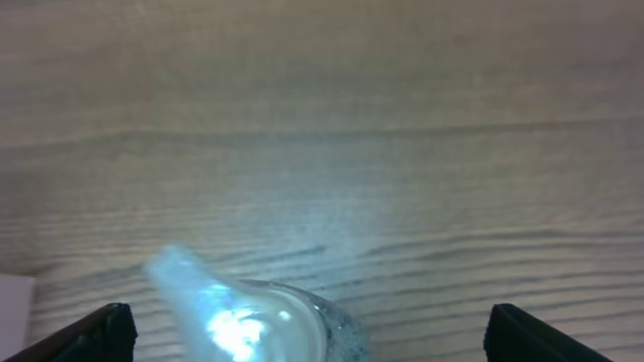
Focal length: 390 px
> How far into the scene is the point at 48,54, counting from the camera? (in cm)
Approx. 32.9 centimeters
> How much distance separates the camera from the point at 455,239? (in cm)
Approx. 27.9 centimeters
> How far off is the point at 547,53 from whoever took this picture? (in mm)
Approx. 327 millimeters
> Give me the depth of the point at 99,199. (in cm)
Approx. 28.7 centimeters
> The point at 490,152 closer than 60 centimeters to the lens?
Yes
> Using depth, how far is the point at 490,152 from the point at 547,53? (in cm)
Approx. 10.5 centimeters
